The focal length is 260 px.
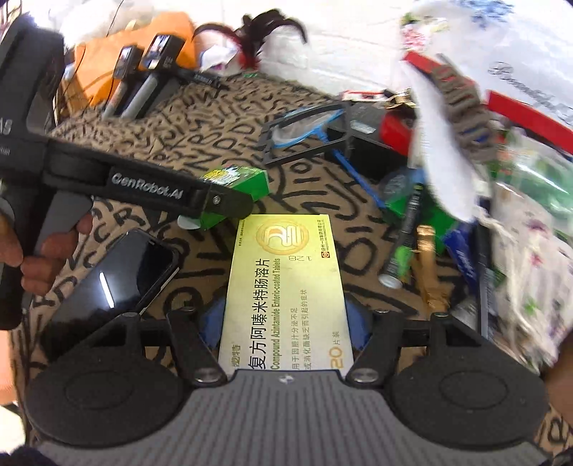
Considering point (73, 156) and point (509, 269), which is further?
point (509, 269)

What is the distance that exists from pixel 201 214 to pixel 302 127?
205mm

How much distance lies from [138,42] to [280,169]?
2.645 ft

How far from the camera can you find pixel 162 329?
0.256ft

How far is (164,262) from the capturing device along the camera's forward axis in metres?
0.191

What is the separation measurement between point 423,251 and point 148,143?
0.376 meters

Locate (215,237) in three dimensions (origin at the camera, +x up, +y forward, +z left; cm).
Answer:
(-0.4, 21.6, 5.9)

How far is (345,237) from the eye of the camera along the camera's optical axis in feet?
0.706

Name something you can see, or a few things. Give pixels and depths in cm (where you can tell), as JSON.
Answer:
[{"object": "black phone", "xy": [118, 276], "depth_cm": 18.2}, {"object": "yellow tablet box", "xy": [286, 283]}]

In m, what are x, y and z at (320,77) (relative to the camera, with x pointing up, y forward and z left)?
(0.325, 0.488, -0.070)

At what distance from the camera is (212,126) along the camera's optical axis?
0.360 metres

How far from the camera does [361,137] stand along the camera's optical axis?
0.247 m

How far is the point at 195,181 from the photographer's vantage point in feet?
0.412

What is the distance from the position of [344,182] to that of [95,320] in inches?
10.06

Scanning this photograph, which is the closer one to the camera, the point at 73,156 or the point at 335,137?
the point at 73,156

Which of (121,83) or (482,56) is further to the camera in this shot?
(121,83)

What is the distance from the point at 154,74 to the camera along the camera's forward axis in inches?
15.58

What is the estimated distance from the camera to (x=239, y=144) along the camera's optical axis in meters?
0.317
